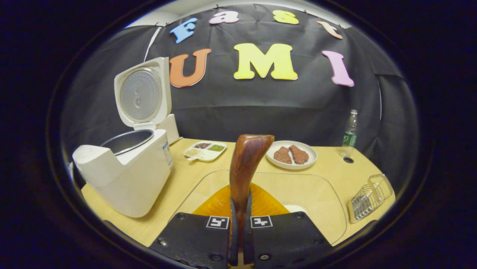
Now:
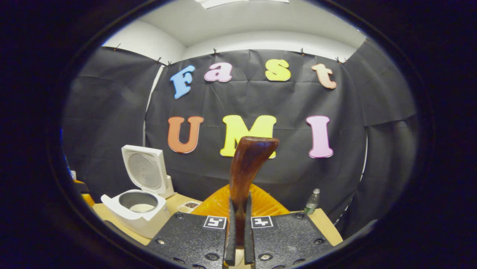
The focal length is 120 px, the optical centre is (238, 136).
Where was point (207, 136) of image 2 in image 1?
[216, 63]
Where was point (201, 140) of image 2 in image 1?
[210, 68]
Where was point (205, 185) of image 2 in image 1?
[217, 119]
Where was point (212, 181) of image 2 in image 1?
[225, 111]
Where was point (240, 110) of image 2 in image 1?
[252, 40]
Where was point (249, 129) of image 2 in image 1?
[264, 53]
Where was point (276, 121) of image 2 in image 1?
[292, 48]
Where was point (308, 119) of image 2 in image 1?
[323, 52]
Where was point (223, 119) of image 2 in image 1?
[235, 47]
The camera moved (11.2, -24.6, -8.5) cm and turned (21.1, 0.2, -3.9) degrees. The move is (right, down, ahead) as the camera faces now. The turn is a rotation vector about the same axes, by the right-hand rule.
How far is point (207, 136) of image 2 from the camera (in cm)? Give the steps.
In image 1: (216, 63)
Lens distortion: too large to triangulate
Depth: about 79.4 cm
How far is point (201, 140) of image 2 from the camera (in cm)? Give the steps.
In image 1: (210, 68)
Lens distortion: too large to triangulate
Depth: about 79.2 cm
